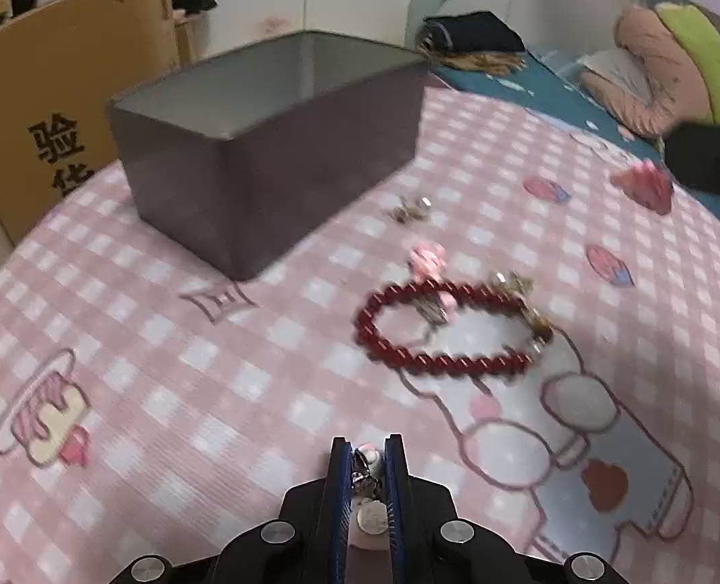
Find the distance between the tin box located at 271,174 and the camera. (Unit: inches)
6.0 inches.

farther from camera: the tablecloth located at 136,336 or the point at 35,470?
The tablecloth located at 136,336.

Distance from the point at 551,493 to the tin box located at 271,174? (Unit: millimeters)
153 millimeters.

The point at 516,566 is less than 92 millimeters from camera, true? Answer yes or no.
Yes.

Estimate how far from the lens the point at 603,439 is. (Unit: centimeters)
13.4 centimeters.

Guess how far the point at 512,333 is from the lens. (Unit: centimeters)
16.4 centimeters.

